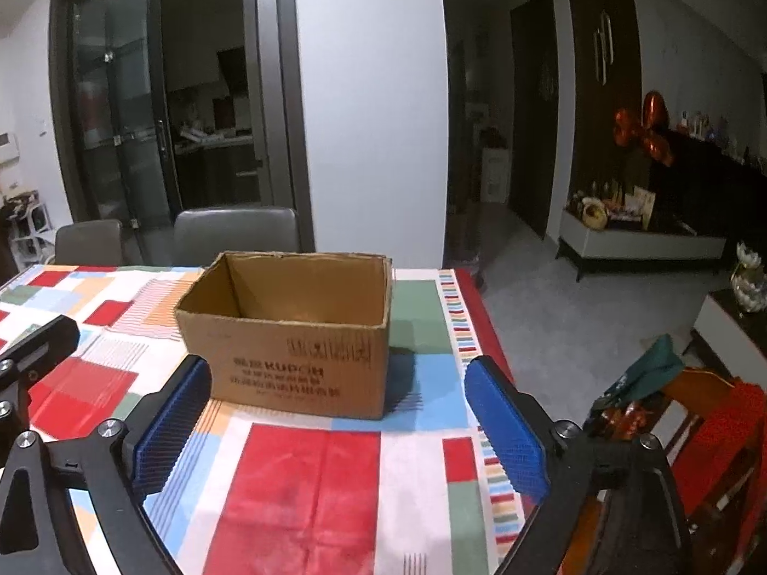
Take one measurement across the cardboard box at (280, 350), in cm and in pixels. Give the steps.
Actual span ~ 20.3 cm
Opposite edges: (277, 409), (286, 253)
Span in the image = sqrt((286 - 277)**2 + (409 - 253)**2) = 156 px
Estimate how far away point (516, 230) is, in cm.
267.0
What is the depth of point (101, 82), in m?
1.368
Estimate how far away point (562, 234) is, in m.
2.051
